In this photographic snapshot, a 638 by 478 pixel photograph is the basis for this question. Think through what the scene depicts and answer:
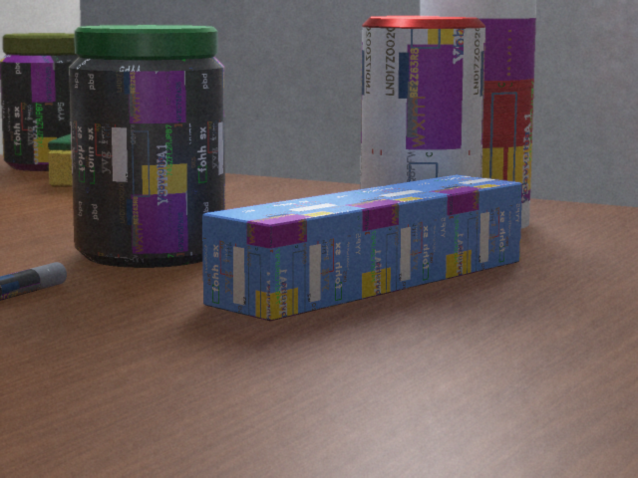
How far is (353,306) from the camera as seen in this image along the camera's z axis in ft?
1.97

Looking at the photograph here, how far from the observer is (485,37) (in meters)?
0.76

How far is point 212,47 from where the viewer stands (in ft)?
2.24

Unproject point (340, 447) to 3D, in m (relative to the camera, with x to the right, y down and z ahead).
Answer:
(0.007, 0.063, 0.415)

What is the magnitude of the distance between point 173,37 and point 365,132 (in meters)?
0.12

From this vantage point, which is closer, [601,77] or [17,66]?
[17,66]

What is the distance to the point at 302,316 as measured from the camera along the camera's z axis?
1.905ft

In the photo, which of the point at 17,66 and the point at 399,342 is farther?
the point at 17,66

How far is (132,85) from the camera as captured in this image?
25.87 inches

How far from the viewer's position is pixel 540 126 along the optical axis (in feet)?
4.07

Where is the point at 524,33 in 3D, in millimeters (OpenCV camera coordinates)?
(116, -116, 771)

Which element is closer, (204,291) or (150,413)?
(150,413)

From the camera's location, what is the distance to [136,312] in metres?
0.59

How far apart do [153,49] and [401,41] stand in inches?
5.16

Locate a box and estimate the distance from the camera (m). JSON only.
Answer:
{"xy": [357, 244], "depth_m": 0.604}

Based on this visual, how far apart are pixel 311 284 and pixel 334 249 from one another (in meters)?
0.02

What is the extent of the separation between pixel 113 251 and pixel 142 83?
0.09 metres

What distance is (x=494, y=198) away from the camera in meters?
0.67
